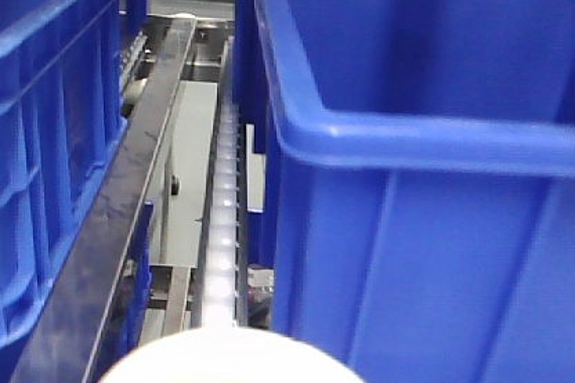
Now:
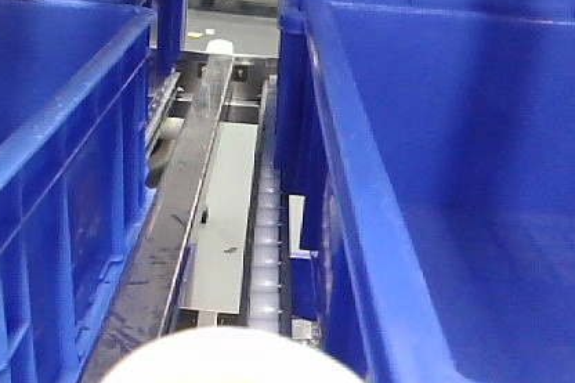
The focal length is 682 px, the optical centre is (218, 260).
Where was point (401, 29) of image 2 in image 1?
out of view
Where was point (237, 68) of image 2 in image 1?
[199, 30]
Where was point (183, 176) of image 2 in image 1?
[152, 107]
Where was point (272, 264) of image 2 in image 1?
[231, 162]
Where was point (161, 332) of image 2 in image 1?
[140, 207]
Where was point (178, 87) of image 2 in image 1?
[146, 49]
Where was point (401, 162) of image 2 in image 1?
[340, 87]
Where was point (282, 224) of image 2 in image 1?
[239, 135]
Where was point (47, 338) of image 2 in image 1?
[52, 193]
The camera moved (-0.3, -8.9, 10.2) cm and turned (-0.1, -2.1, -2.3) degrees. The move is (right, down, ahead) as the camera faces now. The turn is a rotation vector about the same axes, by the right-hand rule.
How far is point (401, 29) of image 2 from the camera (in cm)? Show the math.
Match in image 1: out of view, so can't triangulate
Estimated depth ≈ 56.8 cm
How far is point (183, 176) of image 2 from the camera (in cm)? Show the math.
Match in image 1: (152, 107)
Lens distortion: small
With the camera's turn undone = (152, 107) rotated by (0.1, 2.1, 2.3) degrees = (183, 104)
Shift in y = 104 − 176 = -72 px
Pixels from centre = 104 − 260 = -156 px
Depth = (focal length × move down − pixels from centre × move ahead) ÷ shift = (682 × (-8.9) − (-156) × 10.2) ÷ (-72) = (-6069.8 − (-1591.2)) ÷ (-72) = -4478.6 ÷ (-72) = 62.2 cm
